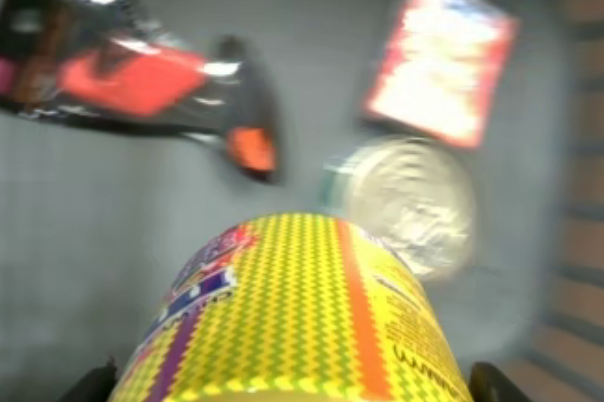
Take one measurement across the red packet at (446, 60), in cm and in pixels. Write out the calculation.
Actual size ~ 5.8 cm
Endpoints: (390, 40), (496, 78)
Apparent size = sqrt((496 - 390)**2 + (78 - 40)**2) = 113 px
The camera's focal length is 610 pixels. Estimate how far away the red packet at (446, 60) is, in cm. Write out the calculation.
Depth = focal length * actual size / apparent size = 610 * 5.8 / 113 = 31.3 cm
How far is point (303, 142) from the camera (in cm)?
31.0
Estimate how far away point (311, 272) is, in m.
0.096
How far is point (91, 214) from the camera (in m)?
0.282
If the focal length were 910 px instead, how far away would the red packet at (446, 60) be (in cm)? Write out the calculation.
Depth = focal length * actual size / apparent size = 910 * 5.8 / 113 = 46.7 cm
